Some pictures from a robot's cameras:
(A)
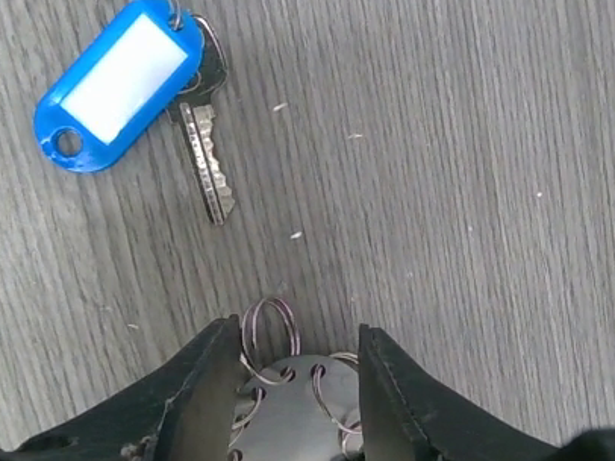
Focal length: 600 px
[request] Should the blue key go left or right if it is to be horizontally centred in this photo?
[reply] Right.
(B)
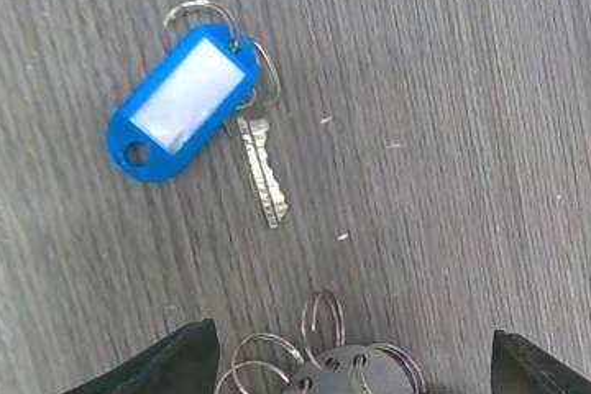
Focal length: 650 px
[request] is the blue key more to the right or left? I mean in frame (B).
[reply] Left.
